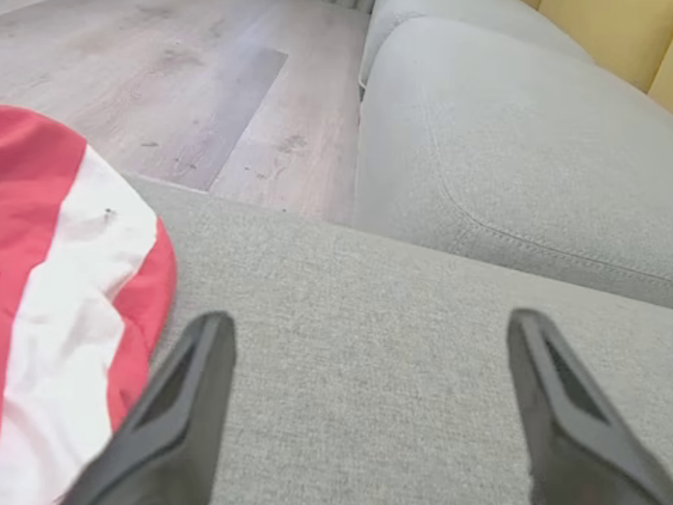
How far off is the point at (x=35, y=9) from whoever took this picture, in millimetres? Roughly 1962 millimetres from the viewpoint.
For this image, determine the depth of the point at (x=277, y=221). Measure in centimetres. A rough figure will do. It's about 41 centimetres away.
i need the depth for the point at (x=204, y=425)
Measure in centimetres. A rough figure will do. Maybe 9 centimetres.
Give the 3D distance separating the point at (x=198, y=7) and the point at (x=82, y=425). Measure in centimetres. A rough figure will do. Around 257 centimetres, point to point.
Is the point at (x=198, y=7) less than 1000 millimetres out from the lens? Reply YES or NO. NO
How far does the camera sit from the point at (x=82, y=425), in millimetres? Around 194 millimetres.
